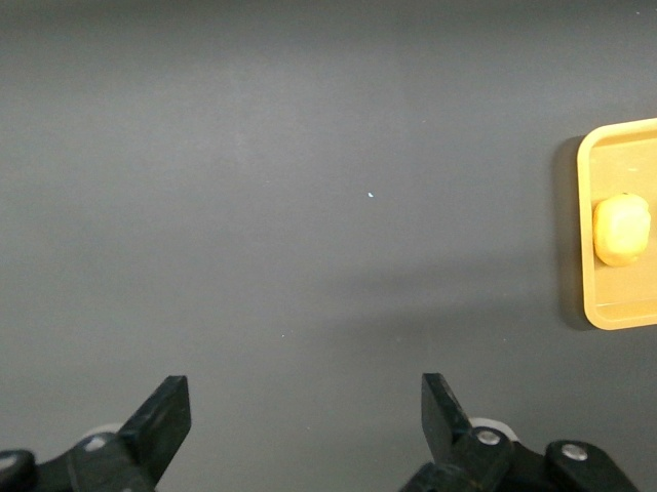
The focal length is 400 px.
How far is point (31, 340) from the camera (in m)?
0.546
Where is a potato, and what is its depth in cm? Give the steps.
Position in the image: (621, 229)
Edge pixels: (621, 194), (621, 265)
Size in the image = 265 - 194 = 71 px
Real size ≈ 8.9 cm
Depth = focal length × real size / size in the image = 400 × 8.9 / 71 = 50.1 cm
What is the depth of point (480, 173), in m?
0.512
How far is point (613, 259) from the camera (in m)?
0.491
